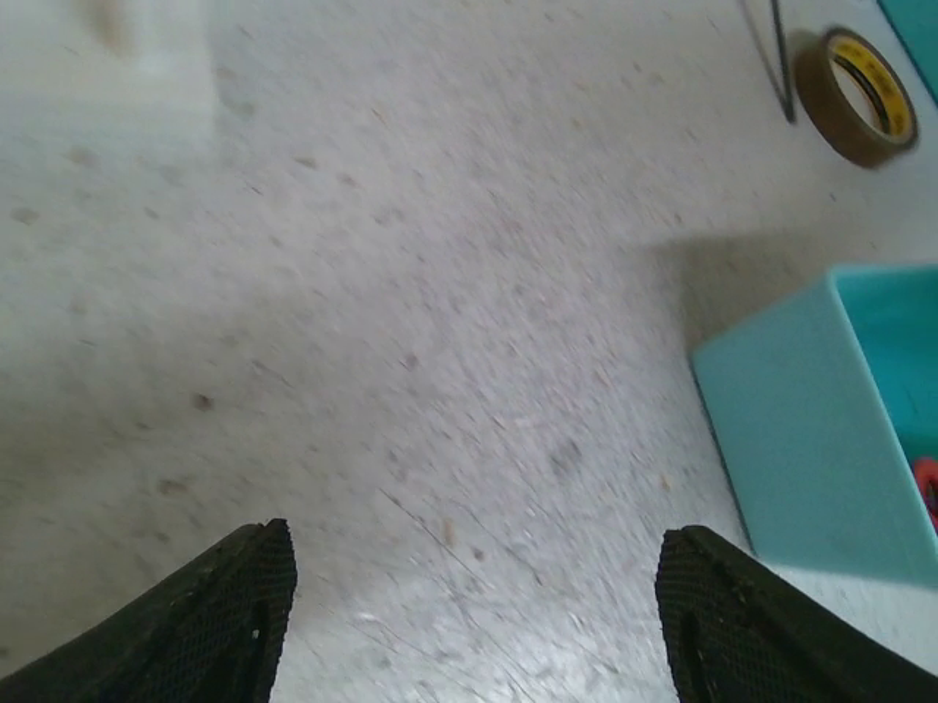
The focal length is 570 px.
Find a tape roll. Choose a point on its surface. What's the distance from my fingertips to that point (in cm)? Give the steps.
Where the fingertips would meet: at (482, 559), depth ~ 9.5 cm
Tape roll: at (842, 59), depth ~ 39.3 cm
Ahead = object depth - fingertip depth = 39.3 - 9.5 = 29.8 cm
Right of the fingertips ~ 25.2 cm
Down from the fingertips ~ -24.2 cm
Total distance = sqrt(ahead**2 + right**2 + down**2) = sqrt(29.8**2 + 25.2**2 + (-24.2)**2) = 45.9 cm
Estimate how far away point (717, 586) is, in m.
0.07
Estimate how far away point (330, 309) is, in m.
0.18
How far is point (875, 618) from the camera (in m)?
0.25
